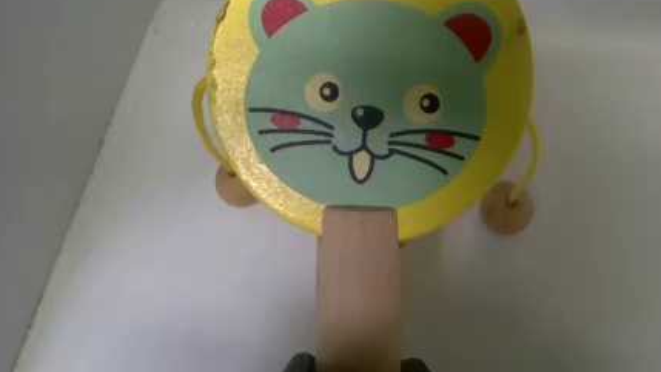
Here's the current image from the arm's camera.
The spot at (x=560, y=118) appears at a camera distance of 5.2 inches.
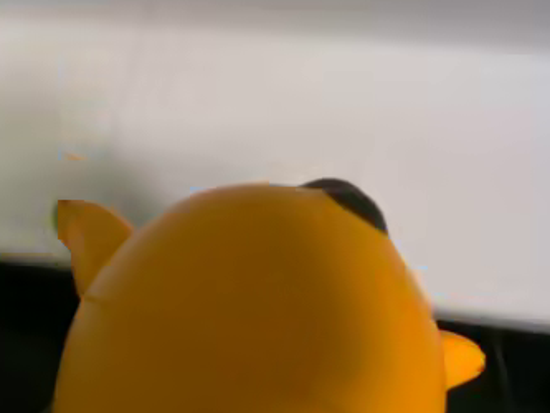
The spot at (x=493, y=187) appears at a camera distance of 9.4 inches.
